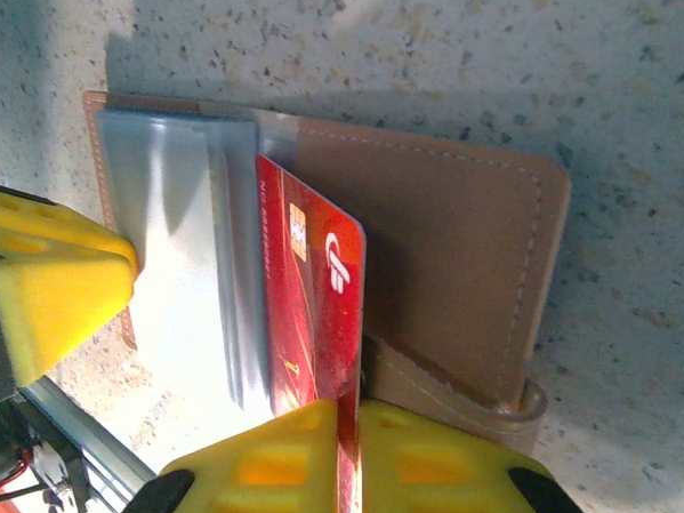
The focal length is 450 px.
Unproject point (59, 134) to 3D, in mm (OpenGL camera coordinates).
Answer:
(-118, 51, -186)

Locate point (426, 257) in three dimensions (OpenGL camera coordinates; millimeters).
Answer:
(17, 0, -88)

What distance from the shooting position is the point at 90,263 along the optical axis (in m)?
0.125

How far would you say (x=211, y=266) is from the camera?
0.405 feet

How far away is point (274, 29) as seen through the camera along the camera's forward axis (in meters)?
0.106

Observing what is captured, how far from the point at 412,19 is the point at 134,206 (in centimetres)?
10.0

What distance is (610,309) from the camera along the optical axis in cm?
8.2

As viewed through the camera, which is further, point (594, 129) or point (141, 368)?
point (141, 368)

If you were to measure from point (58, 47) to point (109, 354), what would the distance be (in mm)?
144

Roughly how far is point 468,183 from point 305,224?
0.033 m

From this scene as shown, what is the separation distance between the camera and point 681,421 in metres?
0.080

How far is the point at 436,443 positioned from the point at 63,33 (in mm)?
183

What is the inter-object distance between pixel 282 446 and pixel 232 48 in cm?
9.7

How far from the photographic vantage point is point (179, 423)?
0.668ft

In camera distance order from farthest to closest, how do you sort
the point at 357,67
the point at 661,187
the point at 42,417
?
the point at 42,417 → the point at 357,67 → the point at 661,187

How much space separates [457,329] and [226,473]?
47 mm

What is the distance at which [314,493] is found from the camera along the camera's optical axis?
0.057 metres

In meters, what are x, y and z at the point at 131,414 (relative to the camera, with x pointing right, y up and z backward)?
(-0.111, -0.083, -0.234)

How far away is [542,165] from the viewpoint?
72 millimetres

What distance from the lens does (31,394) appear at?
0.349 m

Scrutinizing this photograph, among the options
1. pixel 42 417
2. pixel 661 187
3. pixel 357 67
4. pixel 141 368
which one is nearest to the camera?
pixel 661 187

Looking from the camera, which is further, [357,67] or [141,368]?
[141,368]

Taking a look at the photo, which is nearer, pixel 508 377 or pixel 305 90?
pixel 508 377
